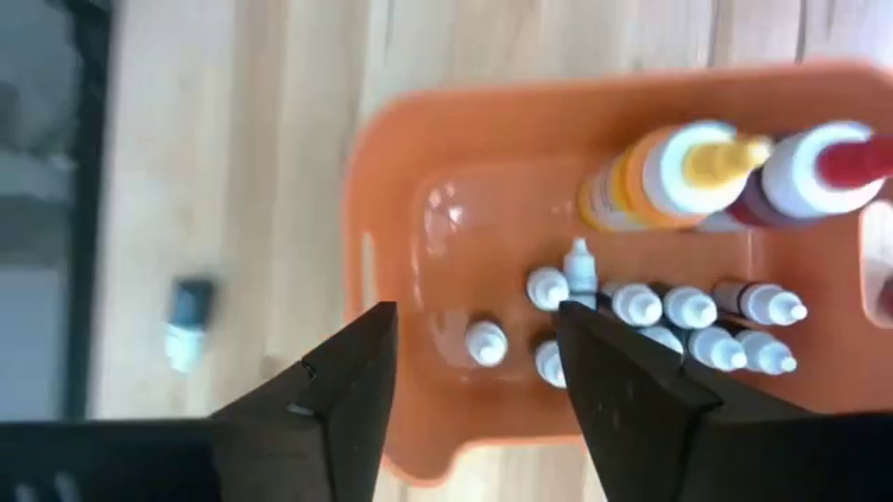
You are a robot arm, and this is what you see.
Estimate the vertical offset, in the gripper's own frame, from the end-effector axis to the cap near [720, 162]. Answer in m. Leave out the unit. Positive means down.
-0.034

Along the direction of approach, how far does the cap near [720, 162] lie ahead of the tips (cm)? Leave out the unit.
3.3

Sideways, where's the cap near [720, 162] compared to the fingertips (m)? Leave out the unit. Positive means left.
-0.068

